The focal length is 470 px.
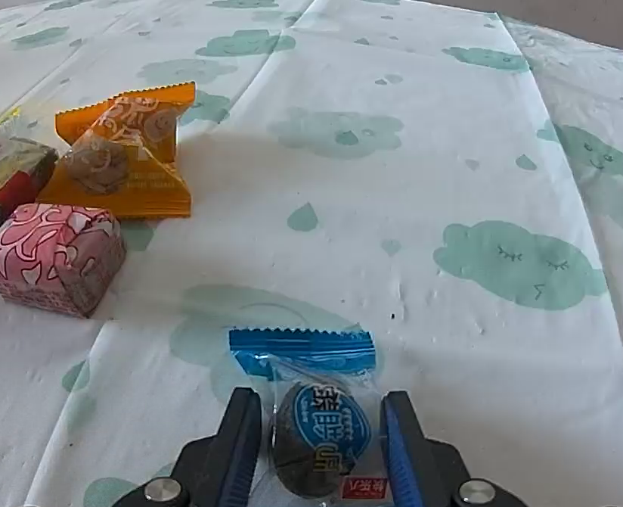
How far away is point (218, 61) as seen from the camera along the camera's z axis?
28.6 cm

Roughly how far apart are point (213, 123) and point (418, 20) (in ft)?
0.777

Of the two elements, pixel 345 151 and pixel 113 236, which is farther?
pixel 345 151

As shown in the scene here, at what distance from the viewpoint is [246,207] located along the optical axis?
0.185 m

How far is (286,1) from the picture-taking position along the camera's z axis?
15.24 inches

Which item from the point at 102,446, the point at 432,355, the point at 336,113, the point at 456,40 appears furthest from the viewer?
the point at 456,40

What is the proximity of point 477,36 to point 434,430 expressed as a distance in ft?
1.101

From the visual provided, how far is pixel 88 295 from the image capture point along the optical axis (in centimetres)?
14.3

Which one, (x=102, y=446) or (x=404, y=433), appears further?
(x=102, y=446)

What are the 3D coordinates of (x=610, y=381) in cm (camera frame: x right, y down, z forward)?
(10.2, 4.3, 13.1)

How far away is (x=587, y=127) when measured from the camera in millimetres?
248

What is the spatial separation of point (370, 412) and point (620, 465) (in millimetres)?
86

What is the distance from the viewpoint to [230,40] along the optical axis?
314mm

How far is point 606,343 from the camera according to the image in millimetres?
142

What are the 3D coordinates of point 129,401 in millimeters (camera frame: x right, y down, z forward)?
(-55, 44, 127)

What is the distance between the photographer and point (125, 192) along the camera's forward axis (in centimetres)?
17.9

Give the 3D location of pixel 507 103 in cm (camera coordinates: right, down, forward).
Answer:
(12.0, -9.4, 25.8)

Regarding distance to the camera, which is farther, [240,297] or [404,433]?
[240,297]

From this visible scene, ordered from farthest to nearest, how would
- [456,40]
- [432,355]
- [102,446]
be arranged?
[456,40], [432,355], [102,446]

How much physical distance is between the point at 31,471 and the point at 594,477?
0.169 meters

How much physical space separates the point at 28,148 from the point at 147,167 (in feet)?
0.193

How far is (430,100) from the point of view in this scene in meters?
0.254

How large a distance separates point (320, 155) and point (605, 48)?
1.260 ft
